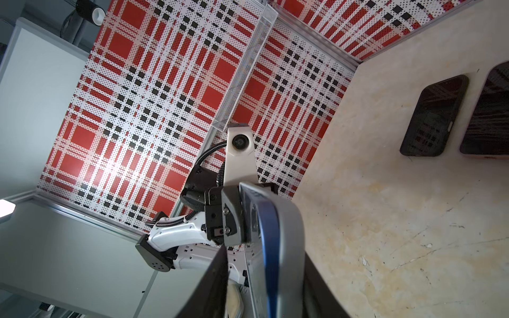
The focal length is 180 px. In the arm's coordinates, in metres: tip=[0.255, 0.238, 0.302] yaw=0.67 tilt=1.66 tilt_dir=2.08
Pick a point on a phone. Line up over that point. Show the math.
Phone: at (425, 140)
Going straight down, the gripper lands: below the picture
Error right in the picture ≈ 0.165 m
Error up in the picture ≈ 0.250 m
Picture right, in the arm's axes = (cos(yaw), sin(yaw)) = (cos(0.67), sin(0.67)) = (0.784, 0.621)
Picture up, in the arm's axes = (-sin(yaw), cos(yaw)) = (-0.621, 0.784)
Move = error right × picture right + error up × picture up = 0.165 × (0.784, 0.621) + 0.250 × (-0.621, 0.784) = (-0.026, 0.298) m
New position = tip + move = (0.255, 0.238) + (-0.026, 0.298) = (0.229, 0.536) m
Distance to move = √((-0.026)² + 0.298²) = 0.299 m
Lined up before the move (within 0.02 m)? 0.299 ≥ 0.02, so no
